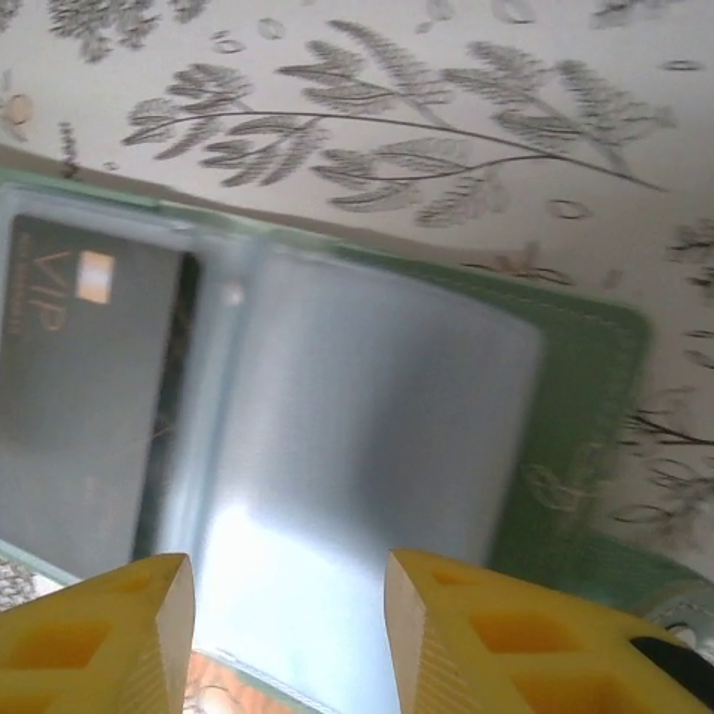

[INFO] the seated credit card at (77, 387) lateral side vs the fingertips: Left.
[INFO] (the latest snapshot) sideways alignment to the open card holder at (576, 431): 5 cm to the right.
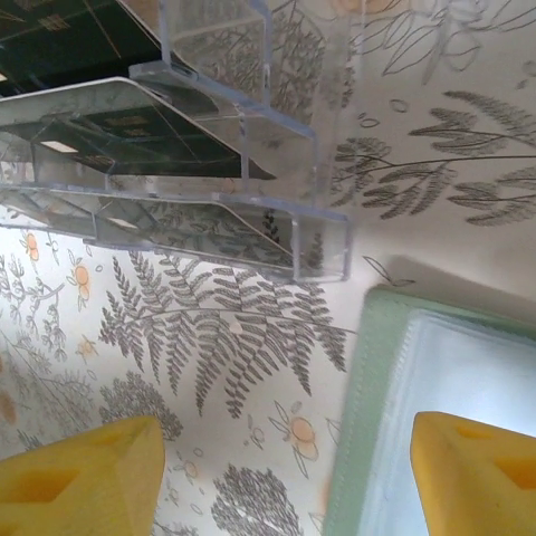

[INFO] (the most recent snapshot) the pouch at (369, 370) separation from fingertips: 6 cm.
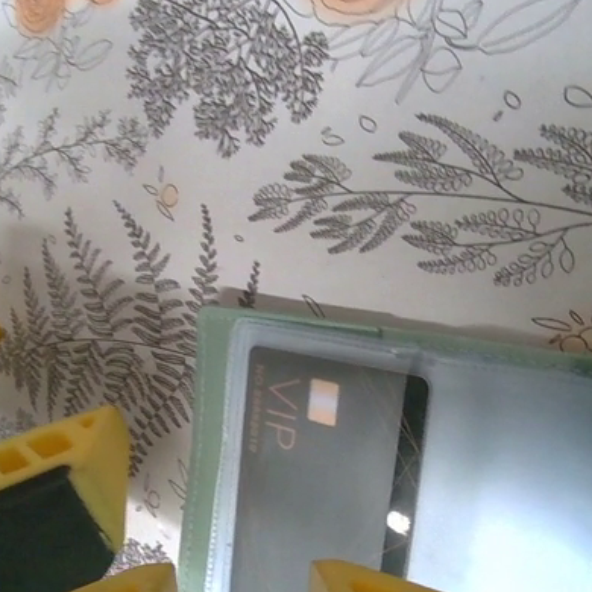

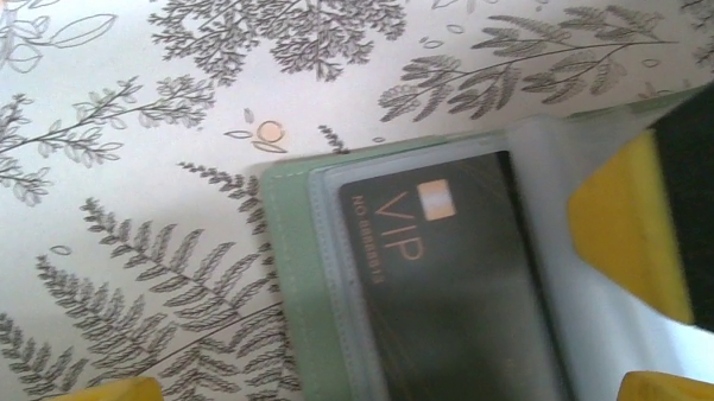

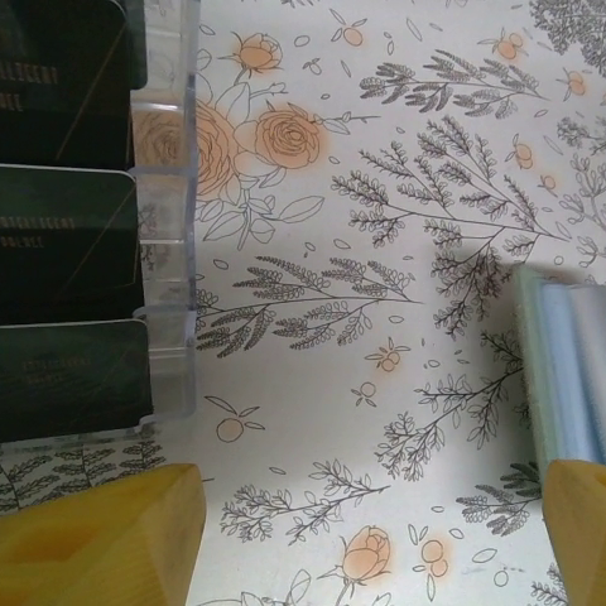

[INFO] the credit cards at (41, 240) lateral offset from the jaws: 7 cm to the left.
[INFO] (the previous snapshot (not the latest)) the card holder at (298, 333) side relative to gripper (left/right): Left.
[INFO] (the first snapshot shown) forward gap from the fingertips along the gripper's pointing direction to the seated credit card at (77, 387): 5 cm.
